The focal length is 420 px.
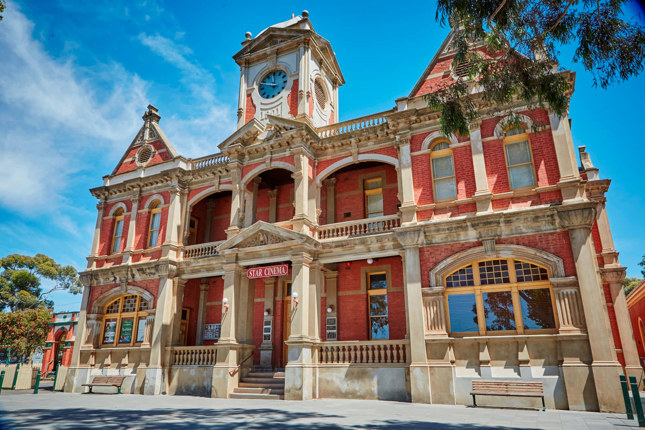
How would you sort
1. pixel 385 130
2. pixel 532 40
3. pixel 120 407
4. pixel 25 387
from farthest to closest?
pixel 25 387, pixel 385 130, pixel 120 407, pixel 532 40

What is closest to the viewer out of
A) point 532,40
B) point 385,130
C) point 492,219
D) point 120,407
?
point 532,40

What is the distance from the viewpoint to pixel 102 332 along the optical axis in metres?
21.2

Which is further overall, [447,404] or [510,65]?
[447,404]

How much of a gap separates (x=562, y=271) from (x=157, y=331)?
1624 cm

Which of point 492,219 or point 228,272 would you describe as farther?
point 228,272

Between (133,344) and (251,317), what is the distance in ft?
21.1

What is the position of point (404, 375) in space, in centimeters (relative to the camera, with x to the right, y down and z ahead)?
(272, 532, 1403)

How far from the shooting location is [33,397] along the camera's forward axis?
622 inches

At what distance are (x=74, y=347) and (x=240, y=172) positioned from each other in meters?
12.0

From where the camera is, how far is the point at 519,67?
1027 centimetres

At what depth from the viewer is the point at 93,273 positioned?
21.8 metres

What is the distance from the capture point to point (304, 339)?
15.4 metres

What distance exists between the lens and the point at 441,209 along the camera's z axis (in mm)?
15281

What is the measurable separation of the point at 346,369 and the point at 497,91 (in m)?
10.3

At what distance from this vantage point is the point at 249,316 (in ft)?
59.4

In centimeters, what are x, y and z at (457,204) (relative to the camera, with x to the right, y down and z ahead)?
(477, -37, 1501)

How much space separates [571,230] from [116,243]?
20964mm

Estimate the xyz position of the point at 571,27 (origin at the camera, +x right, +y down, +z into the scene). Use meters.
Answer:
(5.65, -4.26, 9.60)

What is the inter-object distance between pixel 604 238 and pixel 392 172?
10.3 metres

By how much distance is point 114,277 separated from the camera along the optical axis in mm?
21297

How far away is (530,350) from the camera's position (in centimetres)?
1266

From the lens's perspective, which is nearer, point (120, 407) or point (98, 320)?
point (120, 407)
